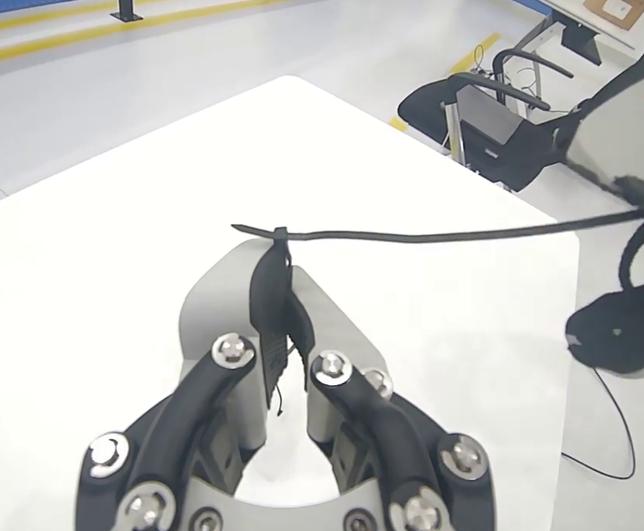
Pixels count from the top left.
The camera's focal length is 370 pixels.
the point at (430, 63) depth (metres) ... 2.82
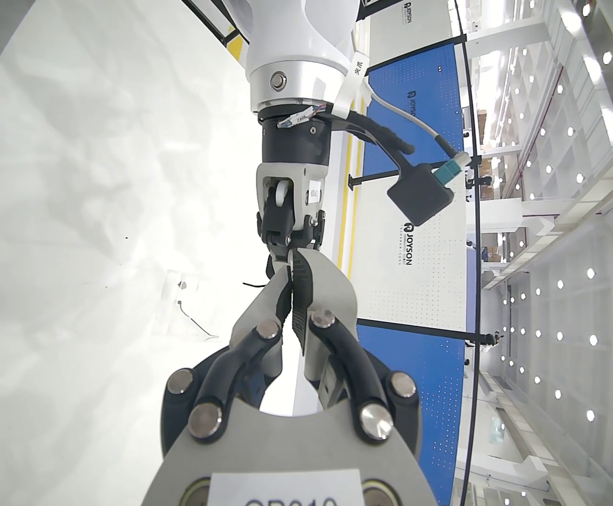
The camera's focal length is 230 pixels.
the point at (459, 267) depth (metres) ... 1.65
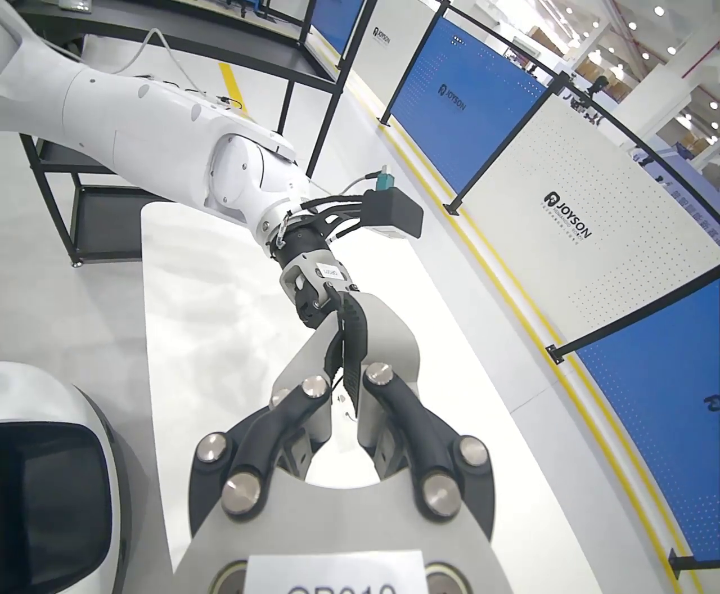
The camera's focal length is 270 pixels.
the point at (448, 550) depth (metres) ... 0.05
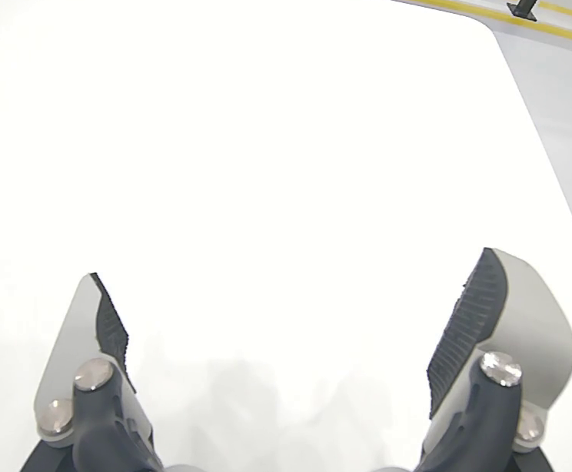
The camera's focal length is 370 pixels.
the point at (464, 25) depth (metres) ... 0.41
